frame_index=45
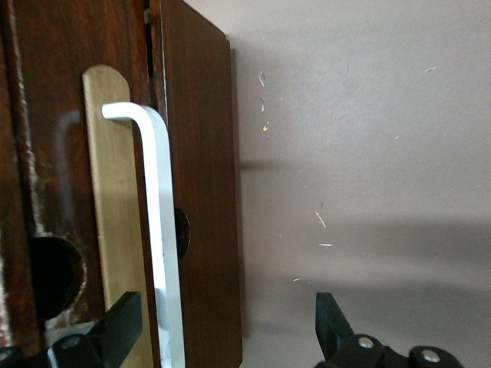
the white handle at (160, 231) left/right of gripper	Left.
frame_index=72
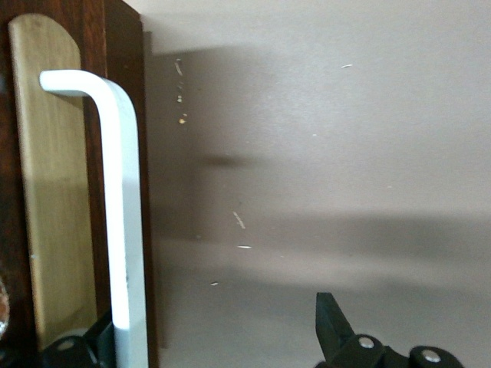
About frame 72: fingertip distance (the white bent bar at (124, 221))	79 mm.
